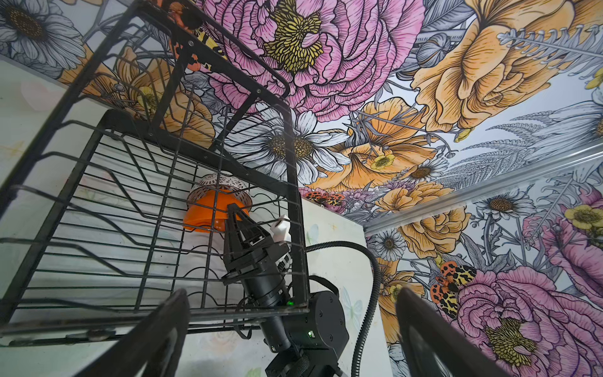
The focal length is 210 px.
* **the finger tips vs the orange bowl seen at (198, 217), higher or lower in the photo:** lower
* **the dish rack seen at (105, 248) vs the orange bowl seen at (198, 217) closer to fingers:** orange bowl
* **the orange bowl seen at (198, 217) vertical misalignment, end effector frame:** down by 0.115 m
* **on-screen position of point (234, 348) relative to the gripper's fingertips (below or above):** below
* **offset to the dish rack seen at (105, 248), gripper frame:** left by 0.269 m / down by 0.130 m / forward by 0.175 m
